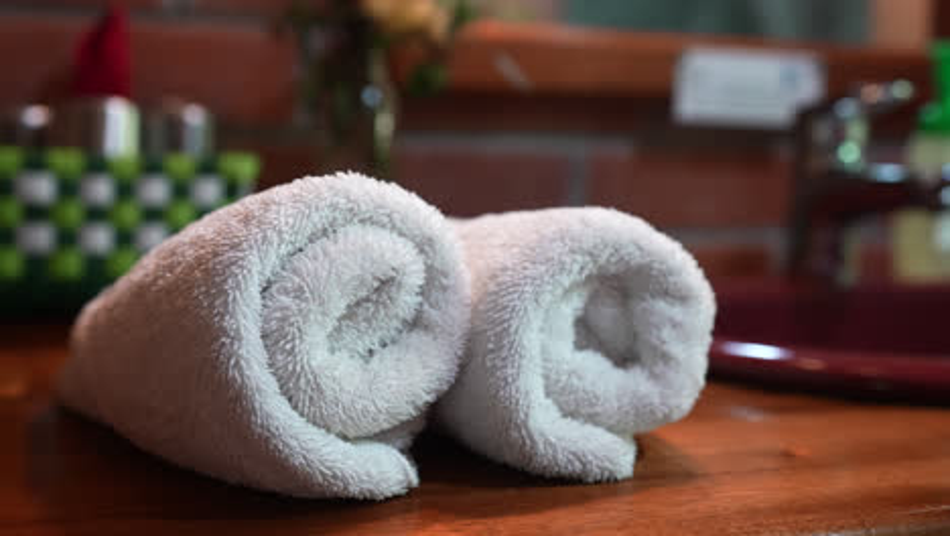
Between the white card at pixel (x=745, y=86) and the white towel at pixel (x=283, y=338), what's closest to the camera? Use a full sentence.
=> Of the white card at pixel (x=745, y=86) and the white towel at pixel (x=283, y=338), the one in front from the camera's view is the white towel.
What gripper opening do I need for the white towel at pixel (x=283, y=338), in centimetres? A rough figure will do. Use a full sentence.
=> From the image, the width of the white towel at pixel (x=283, y=338) is estimated at 12 cm.
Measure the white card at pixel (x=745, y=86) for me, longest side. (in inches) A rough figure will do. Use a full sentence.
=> Physically, the white card at pixel (x=745, y=86) is about 4 in in length.
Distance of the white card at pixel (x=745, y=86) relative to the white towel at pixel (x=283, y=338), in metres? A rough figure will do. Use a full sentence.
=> From the white towel at pixel (x=283, y=338) to the white card at pixel (x=745, y=86) it is 0.67 m.
